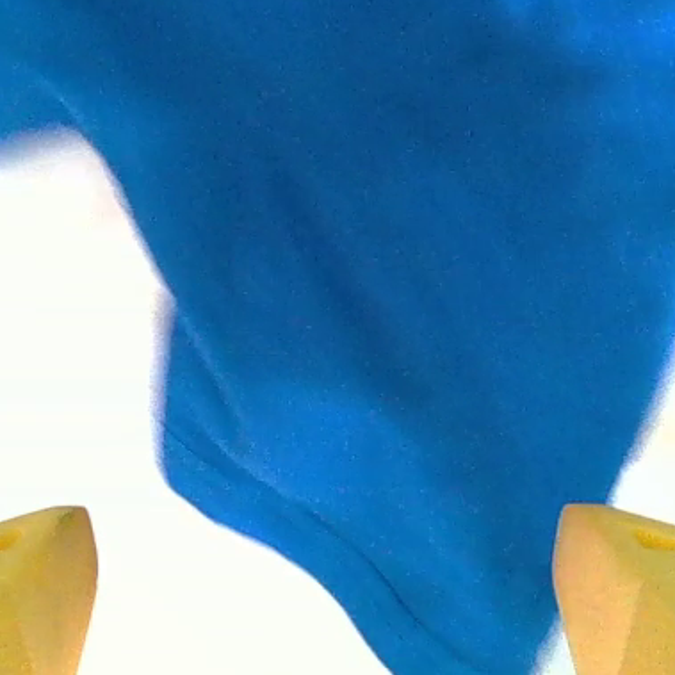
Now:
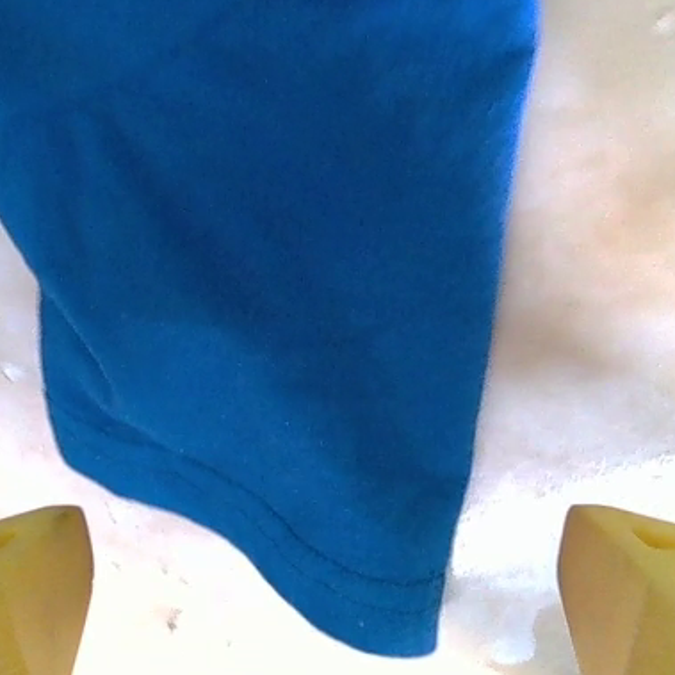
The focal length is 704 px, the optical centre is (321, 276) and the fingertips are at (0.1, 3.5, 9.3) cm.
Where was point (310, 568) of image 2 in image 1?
[410, 636]
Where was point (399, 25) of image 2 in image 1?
[619, 127]
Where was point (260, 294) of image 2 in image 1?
[412, 368]
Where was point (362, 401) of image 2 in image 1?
[497, 494]
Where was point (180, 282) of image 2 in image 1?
[334, 352]
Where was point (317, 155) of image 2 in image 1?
[498, 237]
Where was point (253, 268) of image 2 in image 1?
[411, 347]
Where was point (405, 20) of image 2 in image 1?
[627, 123]
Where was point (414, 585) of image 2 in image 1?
out of view
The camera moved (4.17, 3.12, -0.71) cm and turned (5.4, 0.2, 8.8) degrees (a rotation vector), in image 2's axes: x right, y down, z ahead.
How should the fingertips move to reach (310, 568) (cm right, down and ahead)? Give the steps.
Same point in image 1: (410, 636)
Lens distortion: small
Without the rotation = (410, 636) rotated by (-5.4, -0.2, -8.8) degrees = (474, 705)
Parallax in x = 474 − 310 = 164 px
Pixels from centre = 474 − 321 = 153 px
Depth = (focal length × move right − pixels from centre × move ahead) / parallax = (704 × 4.17 − 153 × (-0.71)) / 164 = (2935.68 − (-108.63)) / 164 = 3044.31 / 164 = 18.6 cm
Right of the camera = (x − centre x) × depth / focal length = (310 − 321) × 18.6 / 704 = -0.3 cm
Down from the camera = (y − centre y) × depth / focal length = (568 − 276) × 18.6 / 704 = 7.7 cm
From the fingertips = (right, down, depth) − fingertips = (-0.3, 7.7, 18.6) − (0.1, 3.5, 9.3) = (-0.4, 4.2, 9.3) cm
If I closed now, would that point be between the fingertips? no
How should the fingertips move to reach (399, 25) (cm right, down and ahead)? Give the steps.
Same point in image 1: (619, 127)
Lens distortion: small
Without the rotation = (619, 127) rotated by (-5.4, -0.2, -8.8) degrees = (590, 153)
Parallax in x = 590 − 399 = 191 px
Pixels from centre = 590 − 321 = 269 px
Depth = (focal length × move right − pixels from centre × move ahead) / parallax = (704 × 4.17 − 269 × (-0.71)) / 191 = (2935.68 − (-190.99)) / 191 = 3126.67 / 191 = 16.4 cm
Right of the camera = (x − centre x) × depth / focal length = (399 − 321) × 16.4 / 704 = 1.8 cm
Down from the camera = (y − centre y) × depth / focal length = (25 − 276) × 16.4 / 704 = -5.8 cm
From the fingertips = (right, down, depth) − fingertips = (1.8, -5.8, 16.4) − (0.1, 3.5, 9.3) = (1.7, -9.3, 7.1) cm
If I closed now, would that point be between the fingertips? no
